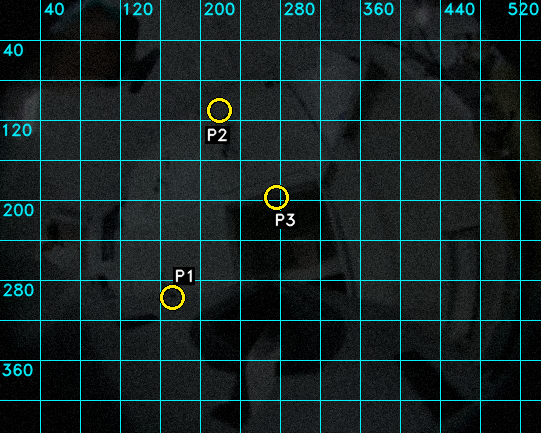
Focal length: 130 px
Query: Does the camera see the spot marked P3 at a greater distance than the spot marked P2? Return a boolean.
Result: false
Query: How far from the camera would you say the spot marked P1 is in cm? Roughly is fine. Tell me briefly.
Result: 10 cm or so.
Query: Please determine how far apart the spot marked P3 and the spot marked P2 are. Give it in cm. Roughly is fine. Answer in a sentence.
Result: It's about 46 cm.
